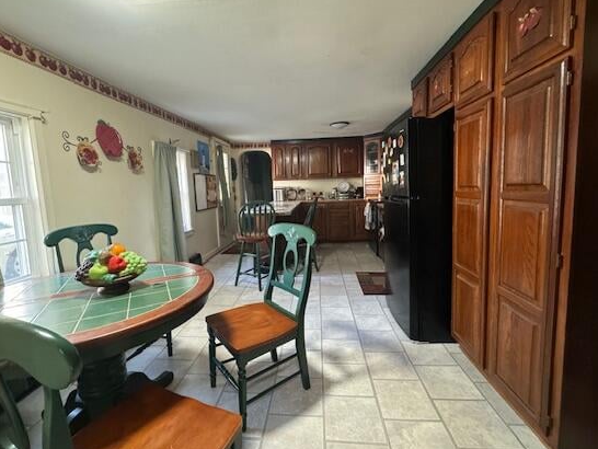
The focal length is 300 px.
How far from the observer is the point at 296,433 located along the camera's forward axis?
1461 mm

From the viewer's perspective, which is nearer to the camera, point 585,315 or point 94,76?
point 585,315

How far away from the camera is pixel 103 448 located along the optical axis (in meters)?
0.90

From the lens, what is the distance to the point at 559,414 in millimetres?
1237

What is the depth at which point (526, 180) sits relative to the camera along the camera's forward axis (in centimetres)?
133

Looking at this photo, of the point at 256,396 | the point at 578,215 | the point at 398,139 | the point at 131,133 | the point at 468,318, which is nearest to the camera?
the point at 578,215

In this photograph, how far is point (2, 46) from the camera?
1744 millimetres

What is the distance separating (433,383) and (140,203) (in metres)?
3.04

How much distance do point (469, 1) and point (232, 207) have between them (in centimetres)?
534

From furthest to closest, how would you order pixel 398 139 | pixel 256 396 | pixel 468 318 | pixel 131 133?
pixel 131 133 > pixel 398 139 > pixel 468 318 > pixel 256 396

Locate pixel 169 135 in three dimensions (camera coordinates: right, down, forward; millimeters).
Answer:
(-1665, -1146, 3750)

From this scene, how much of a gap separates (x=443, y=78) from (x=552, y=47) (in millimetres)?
993

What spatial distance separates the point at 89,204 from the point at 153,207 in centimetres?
94

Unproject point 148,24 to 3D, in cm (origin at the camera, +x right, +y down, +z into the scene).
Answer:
(-87, -116, 168)

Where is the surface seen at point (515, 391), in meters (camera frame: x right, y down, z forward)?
(1.06, 0.82, 1.50)

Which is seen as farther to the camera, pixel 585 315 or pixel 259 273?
pixel 259 273

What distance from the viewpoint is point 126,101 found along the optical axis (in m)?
2.93

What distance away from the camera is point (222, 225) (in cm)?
556

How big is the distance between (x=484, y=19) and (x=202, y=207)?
162 inches

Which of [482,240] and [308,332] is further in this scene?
[308,332]

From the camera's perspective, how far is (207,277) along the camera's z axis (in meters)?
1.55

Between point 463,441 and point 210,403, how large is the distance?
1.27m

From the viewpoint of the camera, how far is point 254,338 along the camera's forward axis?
1503 millimetres
